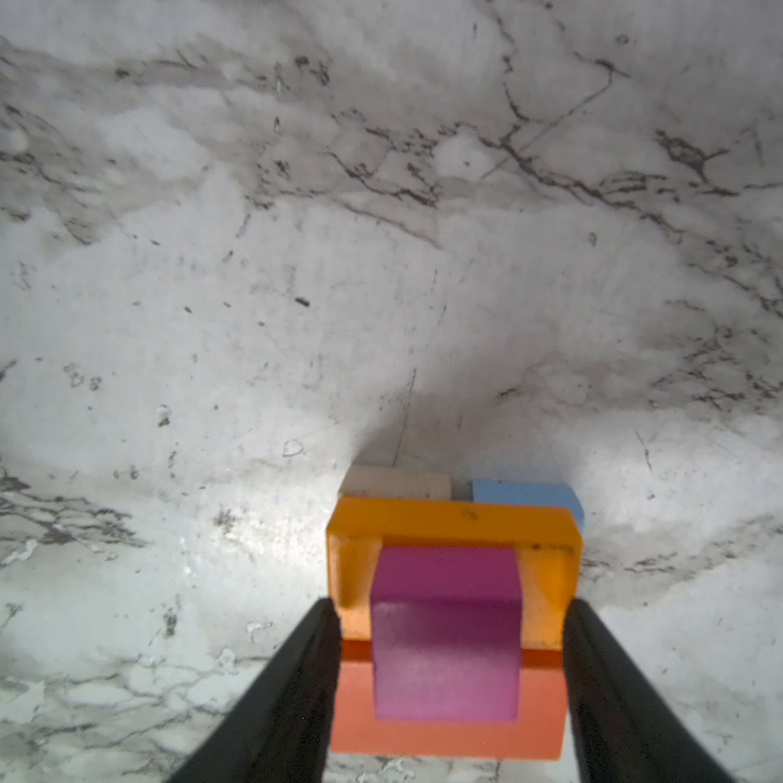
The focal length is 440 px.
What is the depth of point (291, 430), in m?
0.122
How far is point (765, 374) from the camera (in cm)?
11.7
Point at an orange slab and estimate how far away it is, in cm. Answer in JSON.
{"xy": [369, 523], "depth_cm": 10.0}
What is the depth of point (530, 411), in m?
0.120
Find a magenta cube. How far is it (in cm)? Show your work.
Position in the image: (447, 605)
Opposite edges: (372, 634), (521, 634)
Size in pixels = 521 − 372 = 149 px
Real size ≈ 2.8 cm
Distance = focal length × real size / size in pixels = 440 × 2.8 / 149 = 8.3 cm
